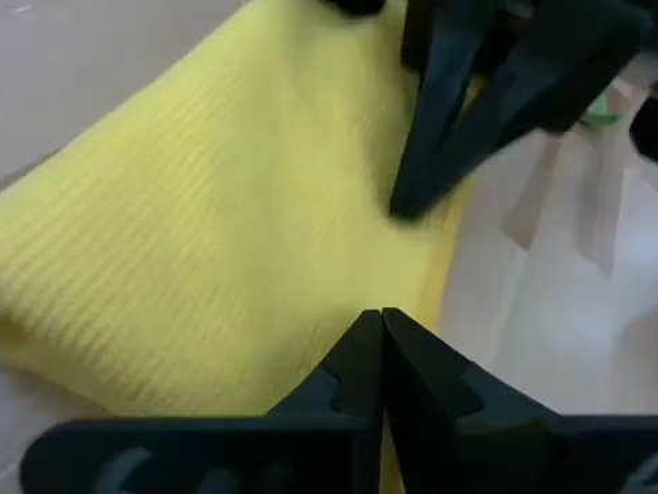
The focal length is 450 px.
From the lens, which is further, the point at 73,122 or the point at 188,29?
the point at 188,29

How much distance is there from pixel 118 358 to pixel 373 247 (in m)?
0.07

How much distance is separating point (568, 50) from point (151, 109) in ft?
0.37

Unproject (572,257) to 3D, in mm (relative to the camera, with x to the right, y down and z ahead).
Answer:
(94, 4, 170)

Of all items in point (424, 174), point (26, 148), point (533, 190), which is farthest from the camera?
point (533, 190)

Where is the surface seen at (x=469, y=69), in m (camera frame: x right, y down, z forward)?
(0.044, -0.056, 0.140)

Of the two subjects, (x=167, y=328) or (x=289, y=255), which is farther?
(x=289, y=255)

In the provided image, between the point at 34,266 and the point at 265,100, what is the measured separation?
2.82 inches

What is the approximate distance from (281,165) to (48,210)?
0.06m

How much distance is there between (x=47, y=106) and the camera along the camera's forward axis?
0.373ft

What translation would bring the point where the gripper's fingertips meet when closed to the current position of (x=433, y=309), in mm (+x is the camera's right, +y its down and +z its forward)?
(18, -2, 18)

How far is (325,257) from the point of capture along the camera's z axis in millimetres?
113

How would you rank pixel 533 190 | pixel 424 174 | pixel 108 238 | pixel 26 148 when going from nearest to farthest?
pixel 108 238
pixel 26 148
pixel 424 174
pixel 533 190

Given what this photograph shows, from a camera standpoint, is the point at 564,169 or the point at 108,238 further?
the point at 564,169

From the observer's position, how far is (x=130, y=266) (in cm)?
8.4

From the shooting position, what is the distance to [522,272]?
0.496 feet

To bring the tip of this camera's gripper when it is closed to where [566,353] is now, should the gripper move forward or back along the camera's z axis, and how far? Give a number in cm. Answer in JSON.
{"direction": "forward", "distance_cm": 3.0}

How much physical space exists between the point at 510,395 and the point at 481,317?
0.251 ft

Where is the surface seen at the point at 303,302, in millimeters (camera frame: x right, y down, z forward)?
(-6, 13, 104)

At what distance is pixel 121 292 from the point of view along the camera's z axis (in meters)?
0.08

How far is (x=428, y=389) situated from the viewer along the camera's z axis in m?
0.07

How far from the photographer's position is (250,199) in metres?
0.11

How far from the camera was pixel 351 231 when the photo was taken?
4.83 inches

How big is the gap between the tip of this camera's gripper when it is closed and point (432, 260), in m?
0.04

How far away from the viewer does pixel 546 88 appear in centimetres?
12.5

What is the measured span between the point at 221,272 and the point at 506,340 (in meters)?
0.09

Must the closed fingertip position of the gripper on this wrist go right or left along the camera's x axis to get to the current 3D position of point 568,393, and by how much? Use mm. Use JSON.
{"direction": "right", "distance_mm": 60}
